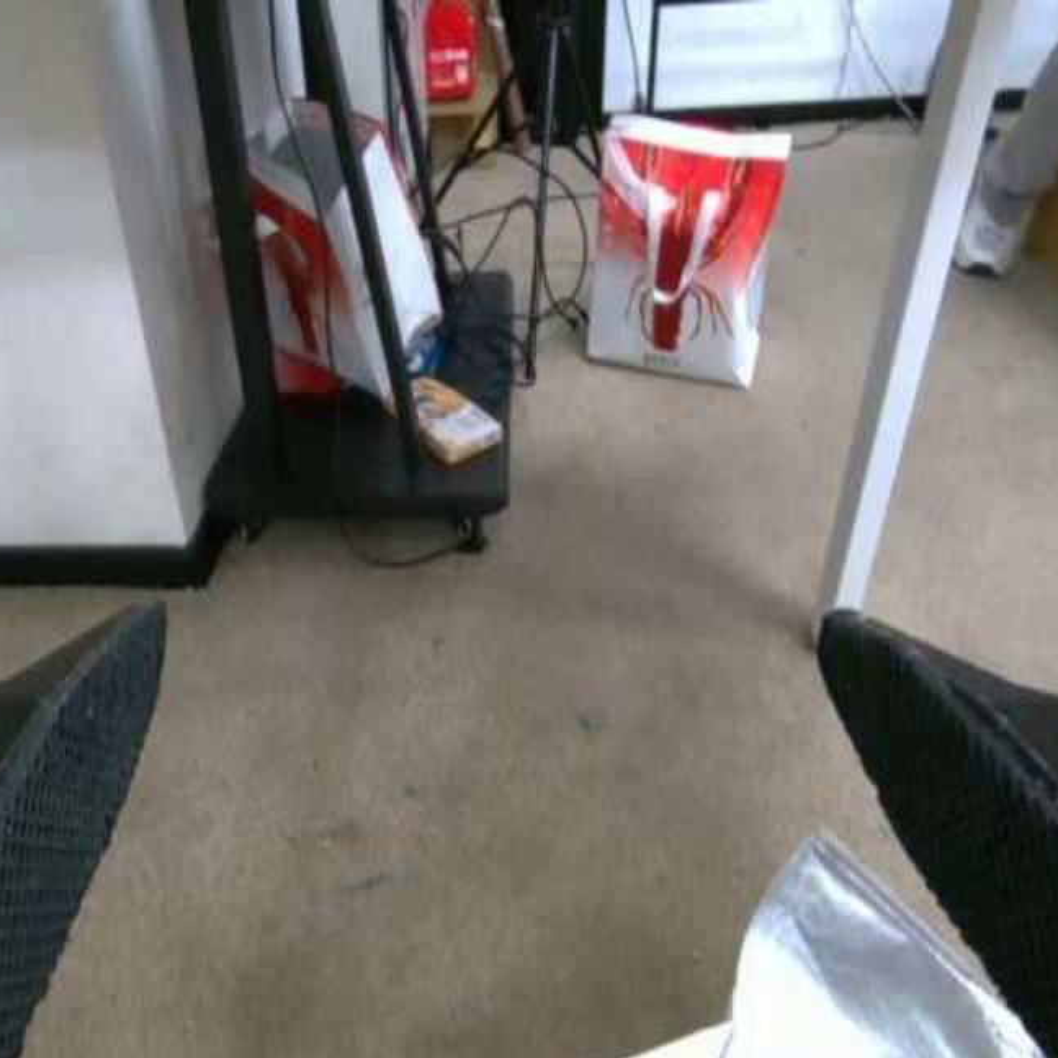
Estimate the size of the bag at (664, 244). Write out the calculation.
Actual size ~ 27.1 cm
Opposite edges: (598, 234), (765, 260)
Apparent size = sqrt((765 - 598)**2 + (260 - 234)**2) = 169 px
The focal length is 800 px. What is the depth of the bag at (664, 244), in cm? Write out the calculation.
Distance from the camera = focal length * actual size / apparent size = 800 * 27.1 / 169 = 128.3 cm
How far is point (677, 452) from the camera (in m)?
1.24
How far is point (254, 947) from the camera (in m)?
0.71
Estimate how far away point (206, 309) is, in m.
1.11
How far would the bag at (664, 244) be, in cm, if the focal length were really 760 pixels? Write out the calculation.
Distance from the camera = focal length * actual size / apparent size = 760 * 27.1 / 169 = 121.9 cm
